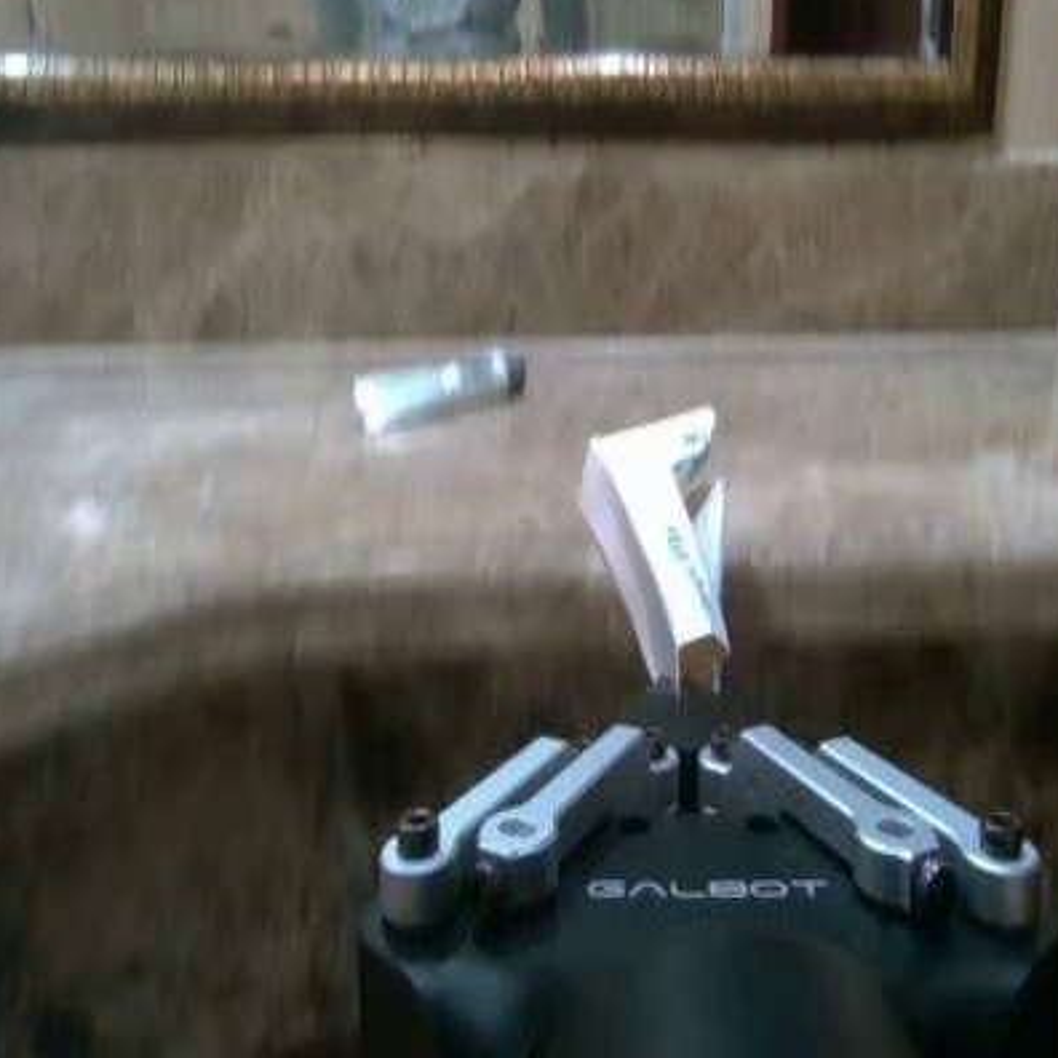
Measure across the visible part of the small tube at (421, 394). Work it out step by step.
True span ≈ 11.6 cm
Edge pixels: (357, 408), (524, 374)
Span in pixels = √((524 - 357)² + (408 - 374)²) = 170 px
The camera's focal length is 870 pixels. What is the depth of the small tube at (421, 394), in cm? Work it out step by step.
Depth = focal length · true span / span in pixels = 870 · 11.6 / 170 = 59.4 cm
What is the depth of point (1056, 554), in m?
0.41
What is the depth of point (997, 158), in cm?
76.1
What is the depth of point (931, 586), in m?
0.41
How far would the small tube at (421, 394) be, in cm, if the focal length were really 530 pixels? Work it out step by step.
Depth = focal length · true span / span in pixels = 530 · 11.6 / 170 = 36.2 cm
